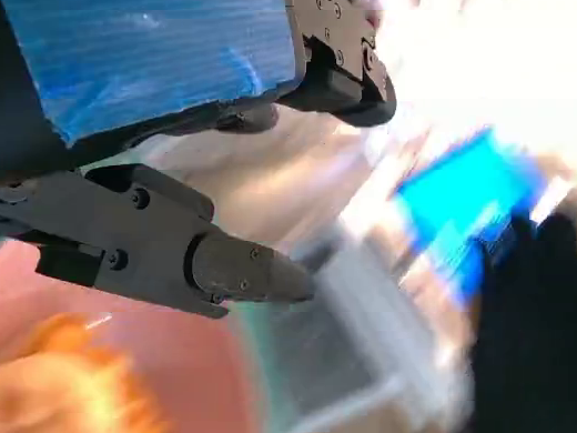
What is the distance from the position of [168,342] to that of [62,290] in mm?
88

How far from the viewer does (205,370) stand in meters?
0.33

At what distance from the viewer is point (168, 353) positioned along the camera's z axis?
34.1cm

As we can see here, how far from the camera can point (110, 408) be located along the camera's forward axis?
0.24 meters

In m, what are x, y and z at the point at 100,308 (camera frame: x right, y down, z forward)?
(-0.140, 0.068, 0.331)

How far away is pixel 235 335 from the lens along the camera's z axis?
0.34 meters

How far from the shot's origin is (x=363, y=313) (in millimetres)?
1133

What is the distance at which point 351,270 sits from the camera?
44.51 inches

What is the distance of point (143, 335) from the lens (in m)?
0.34

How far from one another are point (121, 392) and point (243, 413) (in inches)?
3.42

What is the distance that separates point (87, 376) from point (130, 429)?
1.97 inches

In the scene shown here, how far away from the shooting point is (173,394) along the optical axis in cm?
32.6

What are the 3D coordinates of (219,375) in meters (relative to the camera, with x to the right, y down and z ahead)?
(-0.052, 0.119, 0.330)

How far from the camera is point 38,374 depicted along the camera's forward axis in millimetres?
232

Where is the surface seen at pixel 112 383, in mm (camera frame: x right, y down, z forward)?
(-101, 96, 256)
